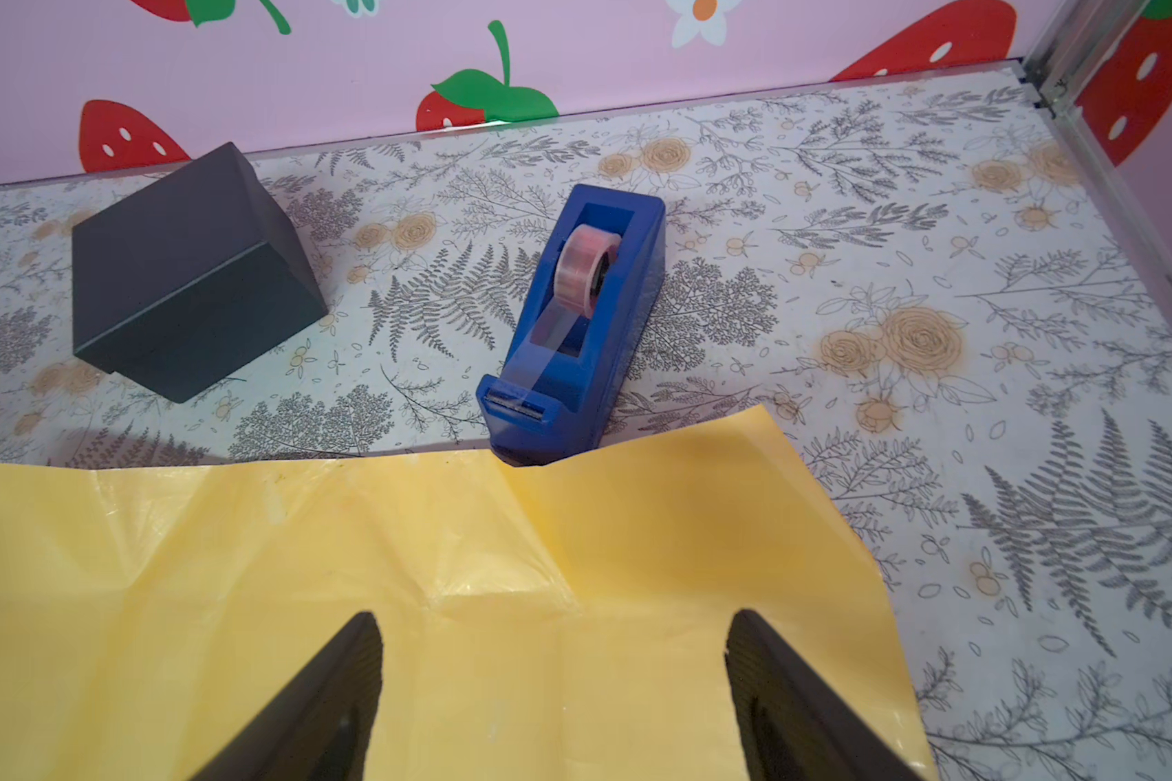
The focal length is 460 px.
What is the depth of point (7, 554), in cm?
31.3
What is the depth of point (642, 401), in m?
0.28
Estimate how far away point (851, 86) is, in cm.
37.9
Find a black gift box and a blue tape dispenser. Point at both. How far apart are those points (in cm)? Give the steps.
Black gift box: at (188, 281), depth: about 29.5 cm
Blue tape dispenser: at (573, 333), depth: about 25.1 cm
Difference across the image: about 24.7 cm
Depth difference = 29.5 - 25.1 = 4.4 cm
Total distance = sqrt(difference across the image^2 + depth difference^2) = sqrt(24.7^2 + 4.4^2) = 25.1 cm
